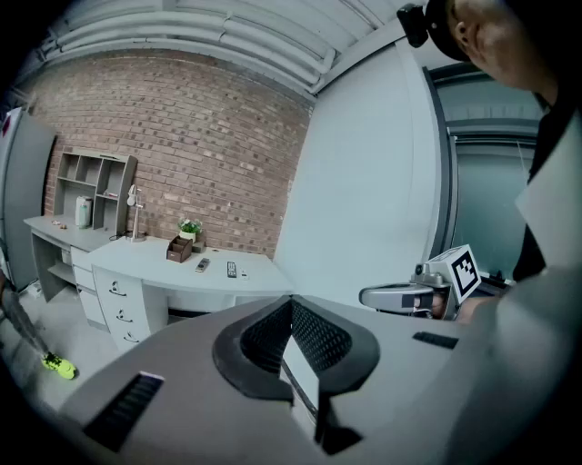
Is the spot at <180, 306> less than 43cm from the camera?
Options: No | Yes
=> No
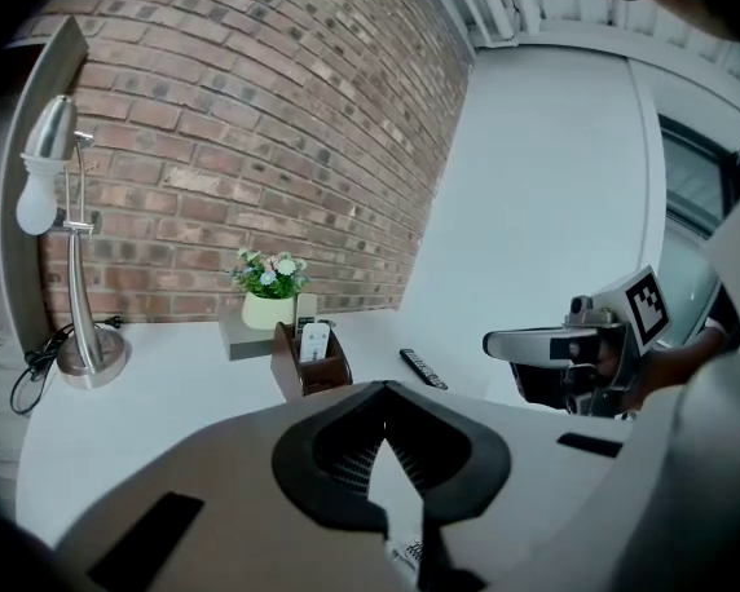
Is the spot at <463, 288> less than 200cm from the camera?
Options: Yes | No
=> Yes
